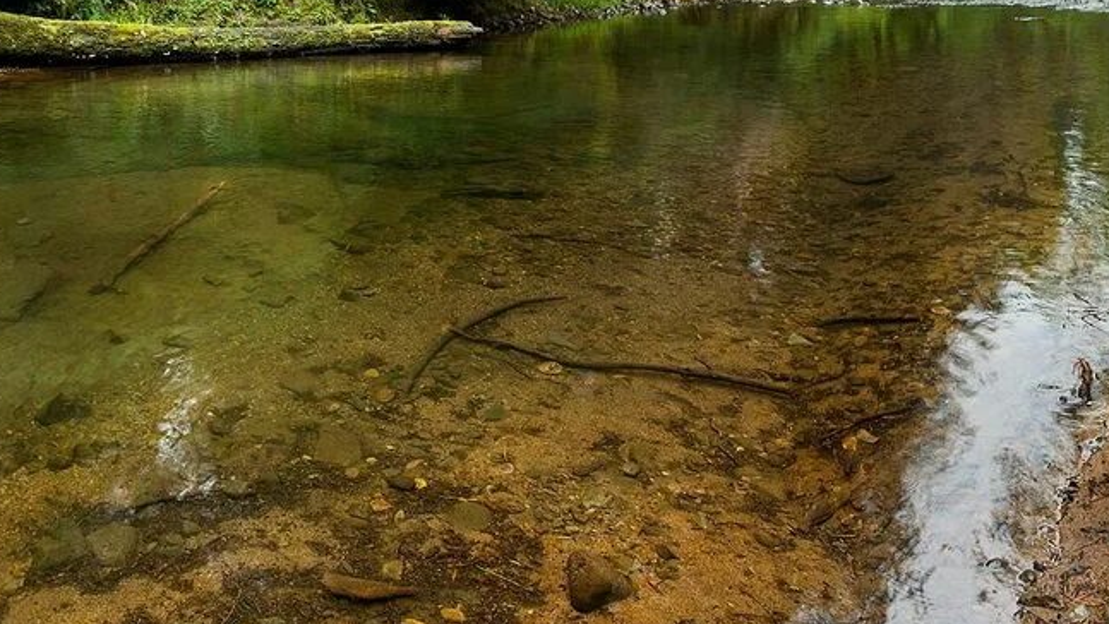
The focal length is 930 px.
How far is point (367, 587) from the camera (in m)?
2.404
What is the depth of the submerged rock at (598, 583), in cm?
243.8
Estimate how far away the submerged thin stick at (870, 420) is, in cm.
324.6
